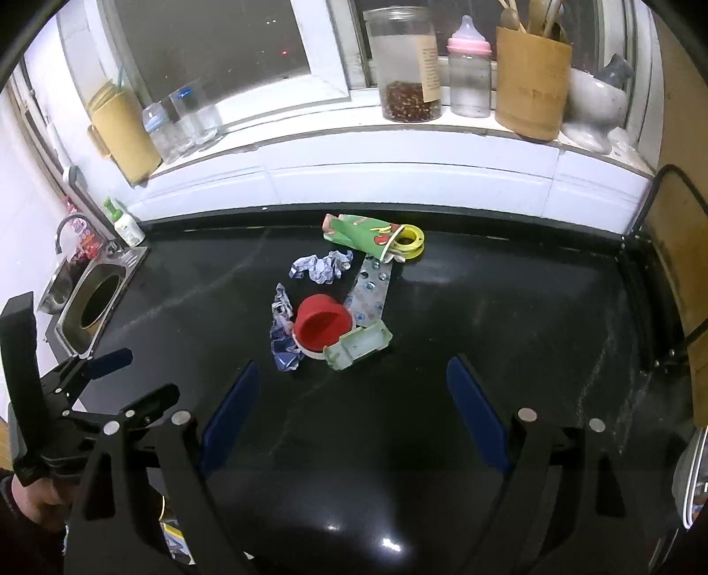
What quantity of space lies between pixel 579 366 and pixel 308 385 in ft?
1.136

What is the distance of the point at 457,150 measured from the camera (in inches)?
12.07

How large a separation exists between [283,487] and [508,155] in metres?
0.492

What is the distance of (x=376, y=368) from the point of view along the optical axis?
30.9 centimetres

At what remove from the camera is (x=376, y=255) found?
33.8 cm

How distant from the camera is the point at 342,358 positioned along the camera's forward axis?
0.299 meters

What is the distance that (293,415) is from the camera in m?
0.291

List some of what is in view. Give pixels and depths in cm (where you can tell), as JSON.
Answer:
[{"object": "jar", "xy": [407, 67], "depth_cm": 24.1}, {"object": "yellow tape ring", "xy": [409, 241]}, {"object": "steel sink", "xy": [95, 305]}, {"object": "red cup", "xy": [321, 325], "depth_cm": 31.3}, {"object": "green cup", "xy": [363, 232], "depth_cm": 35.3}, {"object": "bamboo utensil holder", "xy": [531, 75]}]

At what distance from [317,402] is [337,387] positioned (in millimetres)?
30

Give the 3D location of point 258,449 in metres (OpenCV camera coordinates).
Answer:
(-0.116, 0.190, 0.270)

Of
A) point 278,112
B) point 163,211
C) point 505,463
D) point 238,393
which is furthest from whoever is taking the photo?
point 163,211

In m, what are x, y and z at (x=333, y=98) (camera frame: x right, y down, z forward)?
(-0.036, -0.307, 0.358)

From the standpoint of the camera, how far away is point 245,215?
0.491m

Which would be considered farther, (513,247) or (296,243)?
(296,243)

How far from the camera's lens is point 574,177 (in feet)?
0.876

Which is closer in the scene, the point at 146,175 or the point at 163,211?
the point at 146,175

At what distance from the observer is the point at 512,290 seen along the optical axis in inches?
13.06

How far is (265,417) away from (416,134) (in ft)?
1.324
